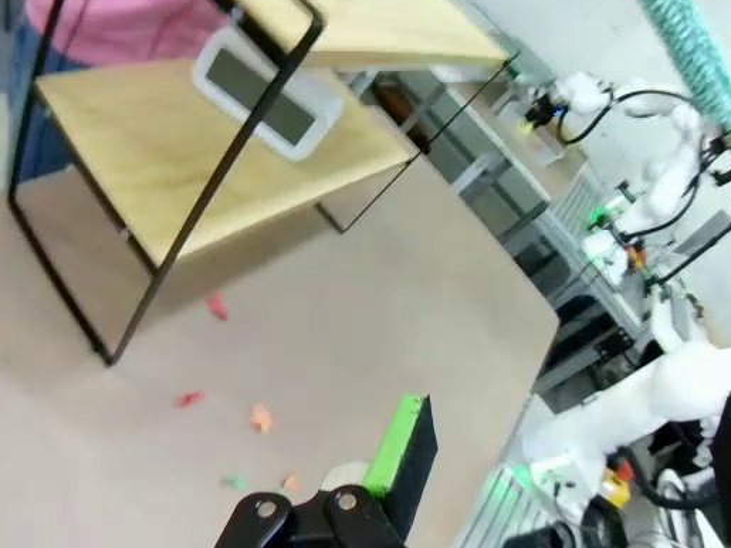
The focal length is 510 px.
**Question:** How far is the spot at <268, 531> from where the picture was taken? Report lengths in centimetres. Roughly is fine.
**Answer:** Approx. 8 cm.

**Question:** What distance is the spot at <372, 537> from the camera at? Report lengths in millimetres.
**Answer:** Approx. 79 mm.

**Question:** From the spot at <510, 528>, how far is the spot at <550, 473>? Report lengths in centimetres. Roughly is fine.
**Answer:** Approx. 13 cm.

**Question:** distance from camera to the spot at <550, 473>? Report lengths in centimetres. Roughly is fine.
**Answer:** Approx. 78 cm.

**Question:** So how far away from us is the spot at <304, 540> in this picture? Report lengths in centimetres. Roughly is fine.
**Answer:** Approx. 8 cm.

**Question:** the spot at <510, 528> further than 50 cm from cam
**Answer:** Yes.

